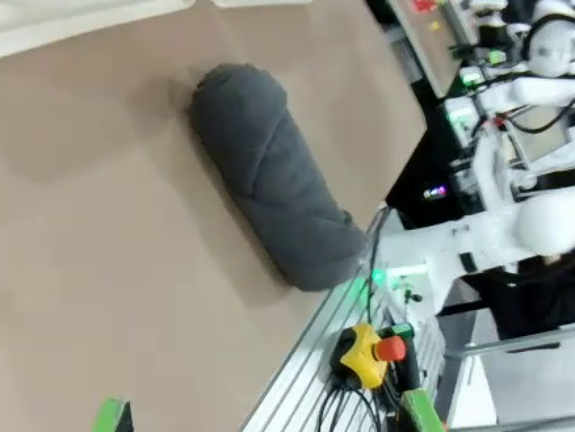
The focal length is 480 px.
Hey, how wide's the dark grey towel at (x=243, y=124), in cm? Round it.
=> 7 centimetres
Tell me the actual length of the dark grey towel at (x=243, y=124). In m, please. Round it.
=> 0.21 metres
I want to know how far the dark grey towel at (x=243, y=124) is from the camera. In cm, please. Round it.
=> 35 centimetres
